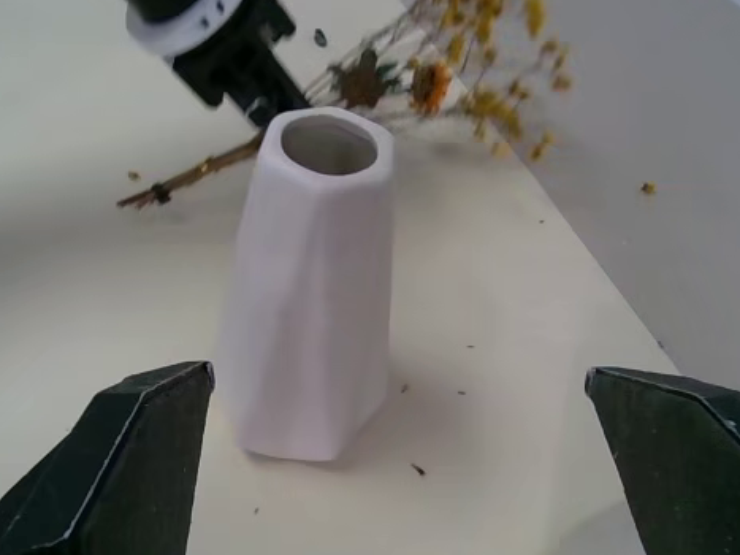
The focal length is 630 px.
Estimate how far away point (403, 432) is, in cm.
29.9
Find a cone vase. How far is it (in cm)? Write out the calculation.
Location: (311, 313)
Edges: (233, 281), (389, 288)
Size in the image = √((389 - 233)² + (288 - 281)²) = 156 px
True size ≈ 5.6 cm
Depth = focal length × true size / size in the image = 630 × 5.6 / 156 = 22.6 cm
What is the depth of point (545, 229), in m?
0.414
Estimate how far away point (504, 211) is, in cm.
41.7
